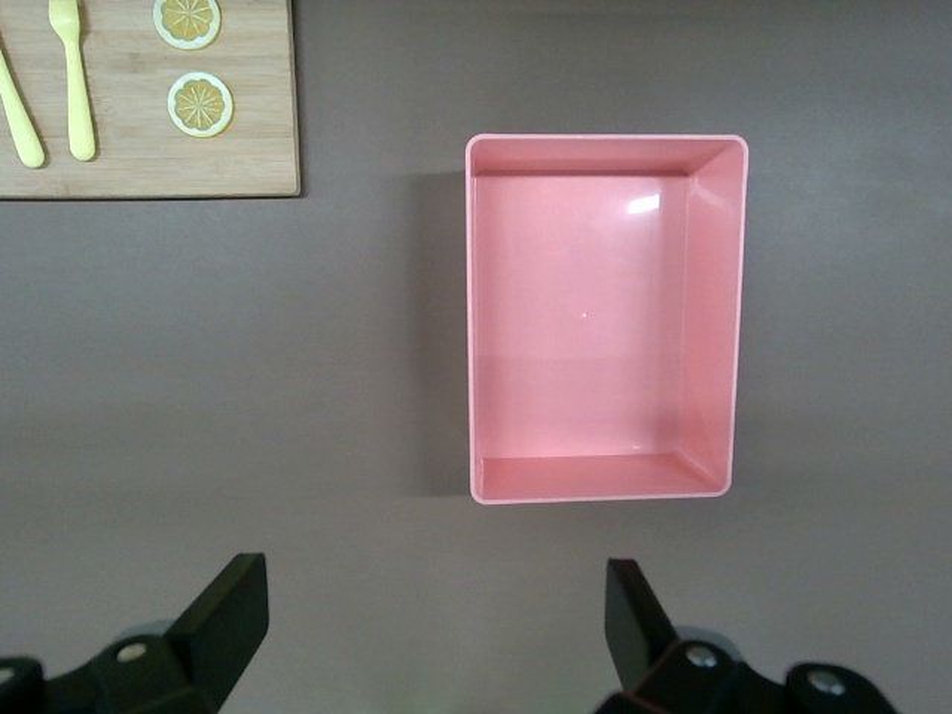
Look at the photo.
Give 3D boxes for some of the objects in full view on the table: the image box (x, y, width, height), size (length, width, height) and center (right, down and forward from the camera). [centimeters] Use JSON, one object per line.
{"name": "pink plastic bin", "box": [467, 135, 281, 369], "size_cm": [32.5, 23.8, 9.0], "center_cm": [11.5, -3.4, 55.5]}

